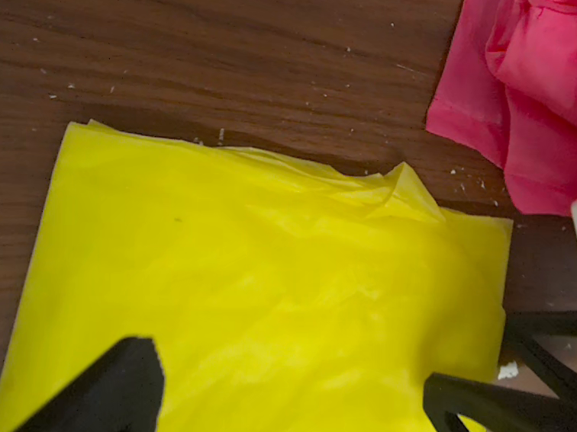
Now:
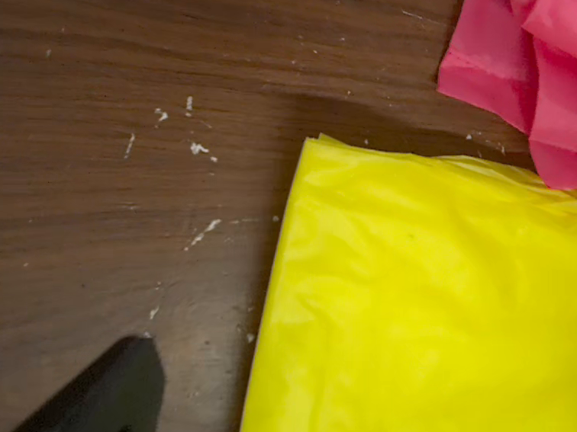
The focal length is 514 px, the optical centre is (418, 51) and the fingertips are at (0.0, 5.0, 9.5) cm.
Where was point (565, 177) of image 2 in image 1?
[533, 204]
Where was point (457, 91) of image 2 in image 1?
[443, 130]
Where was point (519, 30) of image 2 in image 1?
[493, 81]
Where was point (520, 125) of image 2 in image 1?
[497, 160]
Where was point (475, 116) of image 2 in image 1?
[458, 153]
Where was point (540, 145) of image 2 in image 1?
[514, 178]
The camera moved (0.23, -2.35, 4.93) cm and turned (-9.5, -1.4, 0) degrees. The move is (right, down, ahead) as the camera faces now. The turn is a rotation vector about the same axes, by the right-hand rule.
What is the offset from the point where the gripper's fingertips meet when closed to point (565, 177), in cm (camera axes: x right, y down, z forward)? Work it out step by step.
Match in image 1: (533, 204)
Lens distortion: small
Without the rotation = (533, 204) rotated by (9.5, 1.4, 0) degrees = (542, 115)
Shift in y = 115 - 177 = -62 px
Pixels from centre = 115 - 51 = 64 px
Depth = (focal length · move down - pixels from centre · move ahead) / shift = (514 · (-2.35) - 64 · 4.93) / (-62) = (-1207.9 - 315.52) / (-62) = -1523.42 / (-62) = 24.6 cm
Right of the camera ≈ 7.0 cm
Down from the camera ≈ 5.6 cm
Offset = (right, down, depth) - fingertips = (7.0, 5.6, 24.6) - (0.0, 5.0, 9.5) = (7.0, 0.6, 15.1) cm
Would closing now pinch that exact spot? no
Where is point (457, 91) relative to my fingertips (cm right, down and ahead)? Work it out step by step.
Match in image 1: (443, 130)
Lens distortion: small
Without the rotation = (443, 130) rotated by (9.5, 1.4, 0) degrees = (455, 44)
Shift in y = 44 - 91 = -47 px
Pixels from centre = 44 - 51 = -7 px
Depth = (focal length · move down - pixels from centre · move ahead) / shift = (514 · (-2.35) - (-7) · 4.93) / (-47) = (-1207.9 - (-34.51)) / (-47) = -1173.39 / (-47) = 25.0 cm
Right of the camera ≈ 1.9 cm
Down from the camera ≈ 1.8 cm
Offset = (right, down, depth) - fingertips = (1.9, 1.8, 25.0) - (0.0, 5.0, 9.5) = (1.9, -3.2, 15.5) cm
Would closing now pinch that exact spot? no
